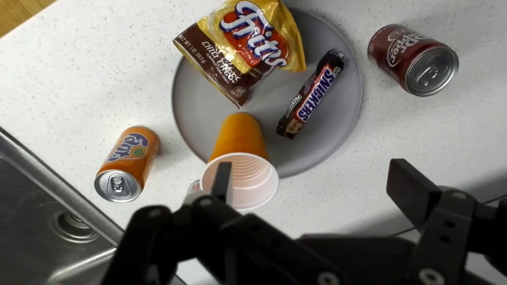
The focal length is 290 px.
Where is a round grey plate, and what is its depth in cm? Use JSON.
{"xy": [203, 107], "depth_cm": 41.2}
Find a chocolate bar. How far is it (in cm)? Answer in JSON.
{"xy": [309, 97], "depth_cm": 38.2}
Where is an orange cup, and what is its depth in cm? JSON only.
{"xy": [240, 145], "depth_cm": 32.7}
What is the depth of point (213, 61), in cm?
35.7
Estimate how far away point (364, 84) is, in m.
0.412
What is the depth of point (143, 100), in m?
0.404
